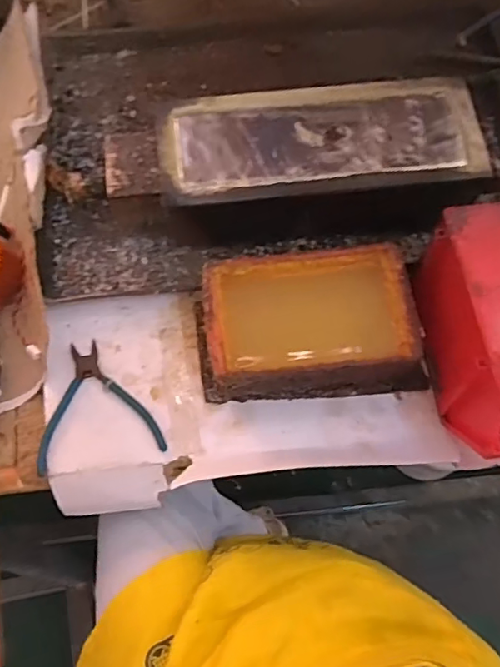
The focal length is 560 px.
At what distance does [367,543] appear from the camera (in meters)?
1.202

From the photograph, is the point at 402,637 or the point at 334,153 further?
the point at 334,153

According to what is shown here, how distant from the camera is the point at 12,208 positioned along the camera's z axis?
0.679 meters

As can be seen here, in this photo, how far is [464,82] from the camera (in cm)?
67.7

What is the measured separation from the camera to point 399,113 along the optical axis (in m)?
0.649

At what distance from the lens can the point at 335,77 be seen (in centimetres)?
78.9

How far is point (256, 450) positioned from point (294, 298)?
166 mm

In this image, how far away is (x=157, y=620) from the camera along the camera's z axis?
0.486 metres

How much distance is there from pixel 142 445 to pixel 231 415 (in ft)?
0.311

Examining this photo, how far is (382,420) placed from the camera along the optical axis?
22.24 inches

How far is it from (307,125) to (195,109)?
12.2 cm

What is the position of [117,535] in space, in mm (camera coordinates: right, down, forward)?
(-143, 220, 580)

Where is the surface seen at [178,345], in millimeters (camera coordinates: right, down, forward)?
(-76, 19, 611)

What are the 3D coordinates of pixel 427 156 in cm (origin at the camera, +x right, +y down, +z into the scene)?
(18.6, -17.8, 63.0)

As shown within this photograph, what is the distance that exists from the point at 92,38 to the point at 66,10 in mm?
103

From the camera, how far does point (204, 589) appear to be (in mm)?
494

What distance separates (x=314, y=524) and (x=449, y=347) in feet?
2.678

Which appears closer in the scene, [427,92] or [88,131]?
[427,92]

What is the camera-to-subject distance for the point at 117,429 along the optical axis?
564mm

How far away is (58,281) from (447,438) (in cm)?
44.8

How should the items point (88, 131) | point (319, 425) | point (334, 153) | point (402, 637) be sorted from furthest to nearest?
1. point (88, 131)
2. point (334, 153)
3. point (319, 425)
4. point (402, 637)

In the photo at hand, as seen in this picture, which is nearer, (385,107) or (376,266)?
(376,266)

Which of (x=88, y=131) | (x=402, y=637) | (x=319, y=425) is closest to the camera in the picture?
(x=402, y=637)
